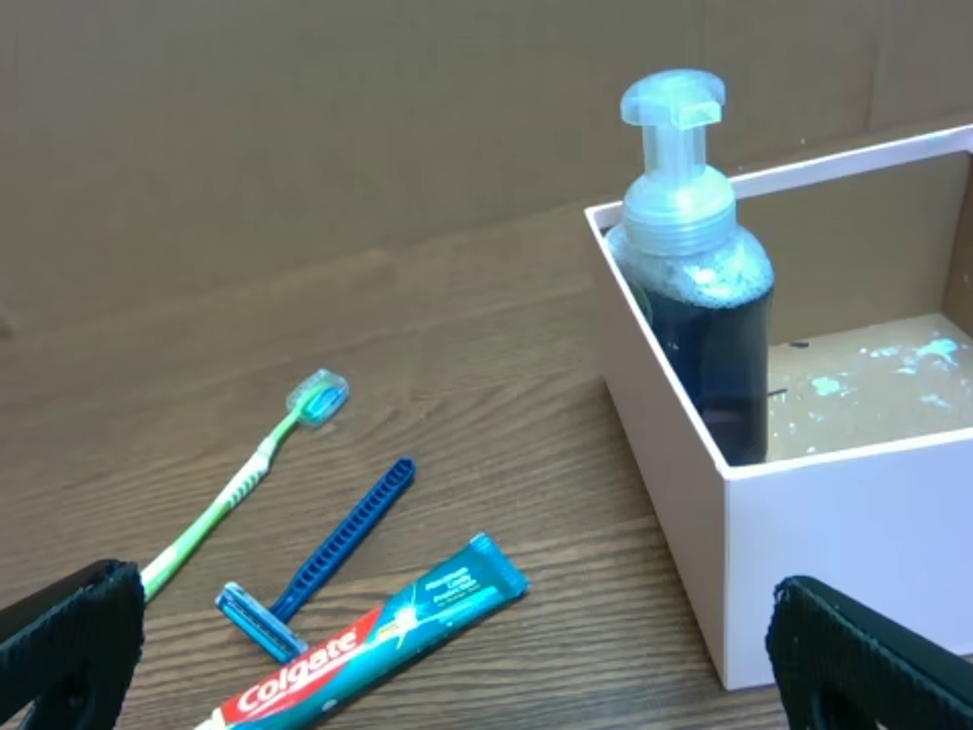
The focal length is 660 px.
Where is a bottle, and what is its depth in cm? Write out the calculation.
Position in the image: (692, 262)
Edge pixels: (630, 288), (765, 252)
Span in the image = sqrt((765 - 630)**2 + (288 - 252)**2) = 140 px
Actual span ~ 5.2 cm
Distance = focal length * actual span / span in the image = 660 * 5.2 / 140 = 24.5 cm
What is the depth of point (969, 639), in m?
0.213
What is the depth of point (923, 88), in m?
0.559
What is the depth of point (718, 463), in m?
0.175
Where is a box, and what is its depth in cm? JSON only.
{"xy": [919, 497], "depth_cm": 17.5}
